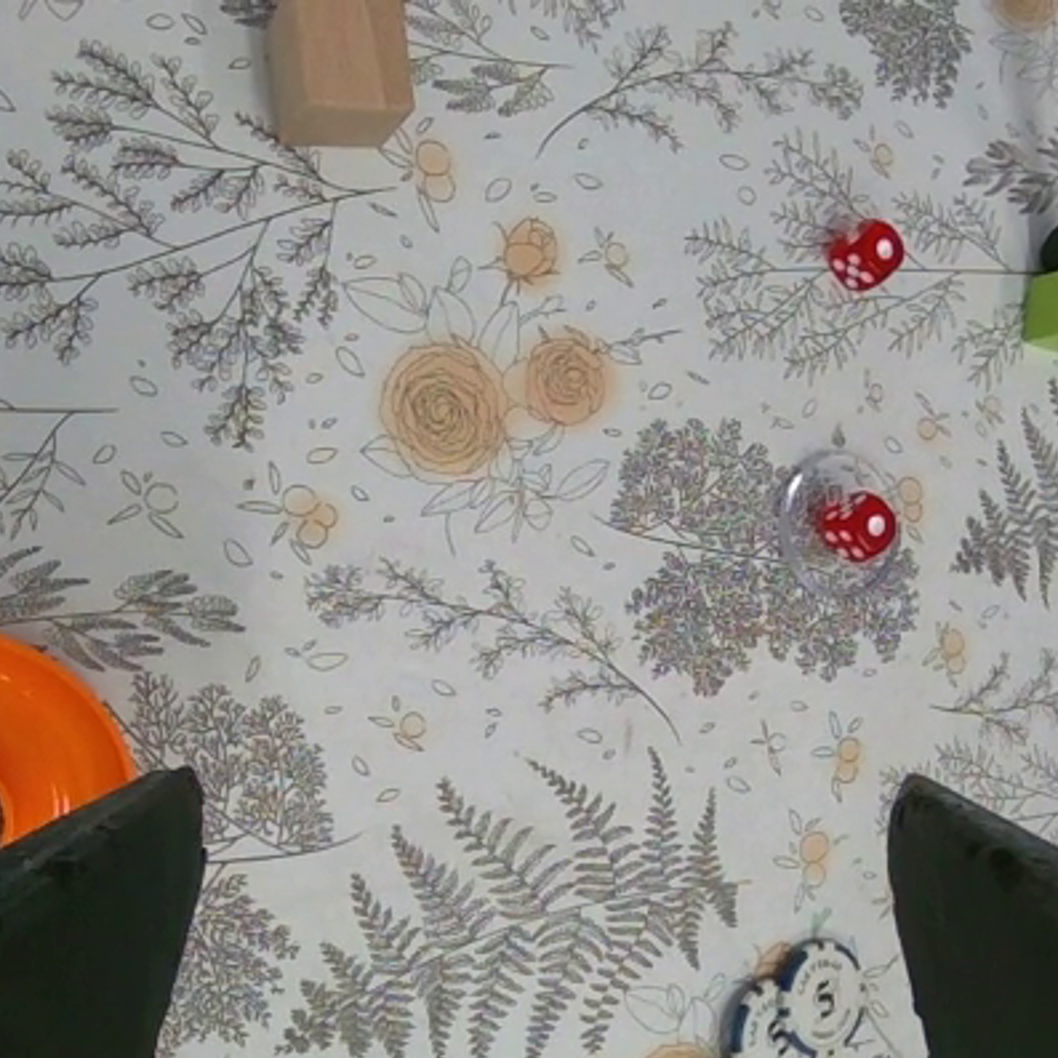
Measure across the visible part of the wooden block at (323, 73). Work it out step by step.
Physical span ~ 3.6 cm
Opposite edges: (273, 73), (411, 73)
Span in pixels = 411 - 273 = 138 px
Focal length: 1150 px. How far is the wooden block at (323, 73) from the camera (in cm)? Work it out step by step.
Depth = focal length * physical span / span in pixels = 1150 * 3.6 / 138 = 30.0 cm
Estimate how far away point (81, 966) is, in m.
0.112
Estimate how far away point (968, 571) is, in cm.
42.9
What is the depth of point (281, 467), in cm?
31.6
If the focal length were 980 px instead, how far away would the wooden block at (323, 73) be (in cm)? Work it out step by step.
Depth = focal length * physical span / span in pixels = 980 * 3.6 / 138 = 25.6 cm
